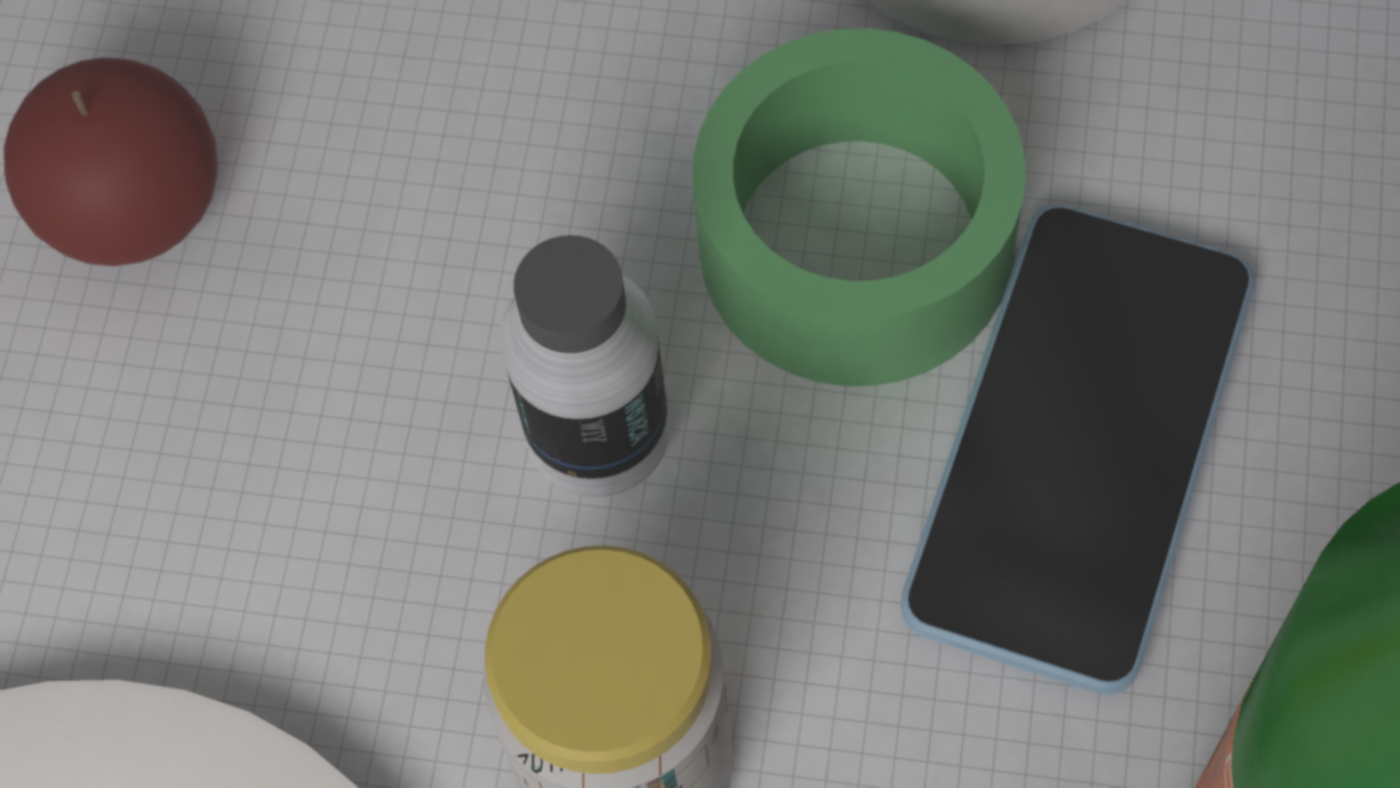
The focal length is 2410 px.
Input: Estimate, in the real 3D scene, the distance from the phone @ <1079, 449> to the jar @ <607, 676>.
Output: 195 mm
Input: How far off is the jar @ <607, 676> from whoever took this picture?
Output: 602 mm
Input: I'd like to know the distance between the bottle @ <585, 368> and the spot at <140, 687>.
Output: 164 mm
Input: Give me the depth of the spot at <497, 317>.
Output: 766 mm
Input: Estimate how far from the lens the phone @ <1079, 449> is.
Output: 729 mm
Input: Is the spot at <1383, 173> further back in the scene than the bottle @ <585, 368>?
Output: yes
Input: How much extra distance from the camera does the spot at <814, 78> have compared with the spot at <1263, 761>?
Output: 246 mm
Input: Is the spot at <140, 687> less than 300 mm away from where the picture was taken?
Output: no
